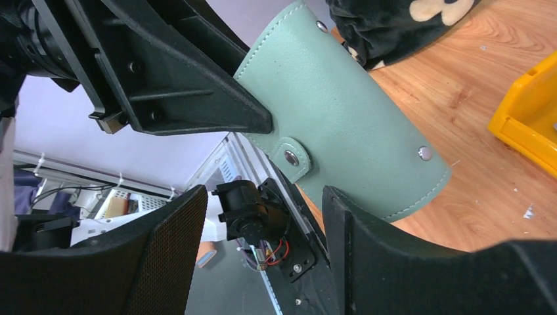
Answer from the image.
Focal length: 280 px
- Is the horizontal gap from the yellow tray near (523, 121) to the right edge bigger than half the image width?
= no
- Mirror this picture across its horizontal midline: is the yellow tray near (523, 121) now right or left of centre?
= right
